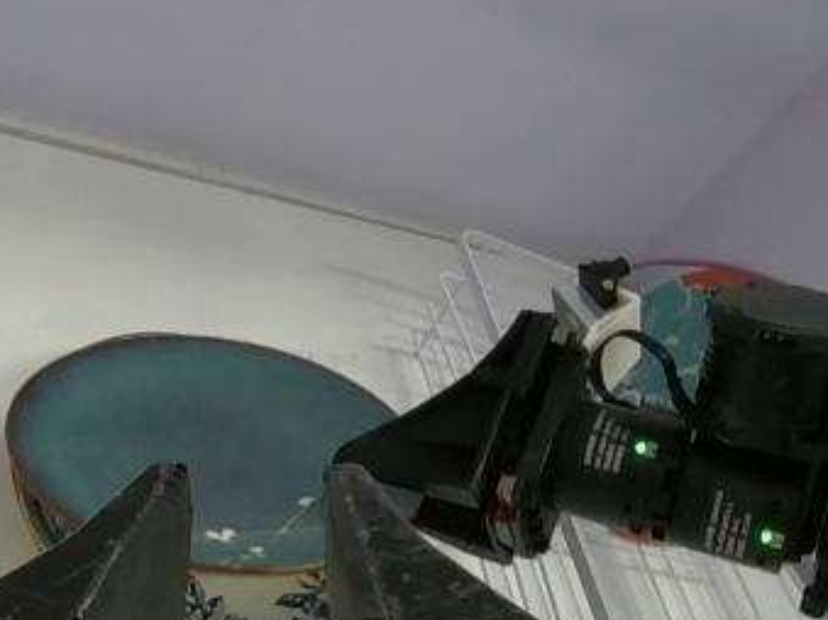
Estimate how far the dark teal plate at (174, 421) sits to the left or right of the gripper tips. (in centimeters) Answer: 5.8 centimeters to the left to line up with the dark teal plate at (174, 421).
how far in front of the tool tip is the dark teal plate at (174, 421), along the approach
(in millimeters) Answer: Roughly 236 millimeters ahead of the tips.
